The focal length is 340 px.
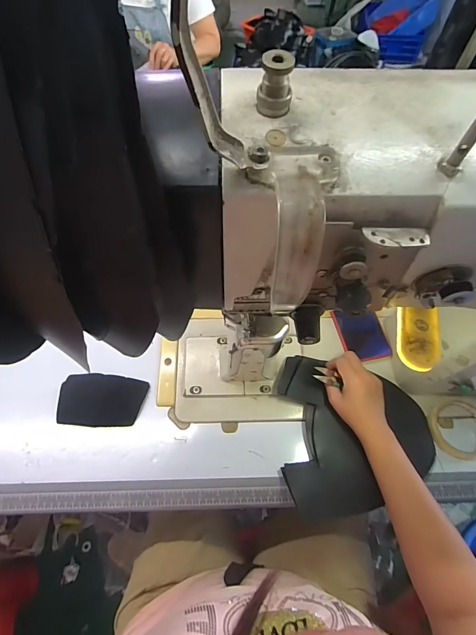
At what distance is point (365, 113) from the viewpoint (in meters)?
0.200

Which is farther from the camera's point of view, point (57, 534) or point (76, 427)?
point (57, 534)

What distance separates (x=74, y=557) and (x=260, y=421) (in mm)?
925

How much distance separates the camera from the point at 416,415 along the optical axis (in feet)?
1.786

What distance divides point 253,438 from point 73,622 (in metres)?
0.943

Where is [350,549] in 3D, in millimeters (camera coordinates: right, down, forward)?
(181, 372, 550)

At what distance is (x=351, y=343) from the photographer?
1.967 ft

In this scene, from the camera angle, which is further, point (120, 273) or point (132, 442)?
point (132, 442)

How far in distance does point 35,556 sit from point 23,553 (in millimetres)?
98

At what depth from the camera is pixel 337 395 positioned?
20.28 inches

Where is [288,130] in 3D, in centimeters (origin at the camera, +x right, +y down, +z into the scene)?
(2.8, -10.5, 19.2)

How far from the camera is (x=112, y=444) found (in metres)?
0.524

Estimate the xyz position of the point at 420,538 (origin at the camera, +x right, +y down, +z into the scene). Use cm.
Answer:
(21.7, 26.3, 40.9)

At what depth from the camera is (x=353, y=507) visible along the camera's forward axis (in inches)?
18.33

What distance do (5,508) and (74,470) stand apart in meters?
0.107

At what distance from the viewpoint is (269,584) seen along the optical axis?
33.6 centimetres

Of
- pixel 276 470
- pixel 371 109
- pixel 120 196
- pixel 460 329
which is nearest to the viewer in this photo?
pixel 120 196

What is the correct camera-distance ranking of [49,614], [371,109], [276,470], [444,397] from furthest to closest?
[49,614] → [444,397] → [276,470] → [371,109]

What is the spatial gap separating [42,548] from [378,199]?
4.410 feet

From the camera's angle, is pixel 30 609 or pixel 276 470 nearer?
pixel 276 470

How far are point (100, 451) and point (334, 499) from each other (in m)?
0.346

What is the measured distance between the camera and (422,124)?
7.80 inches

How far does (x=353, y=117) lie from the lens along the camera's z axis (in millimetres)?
198
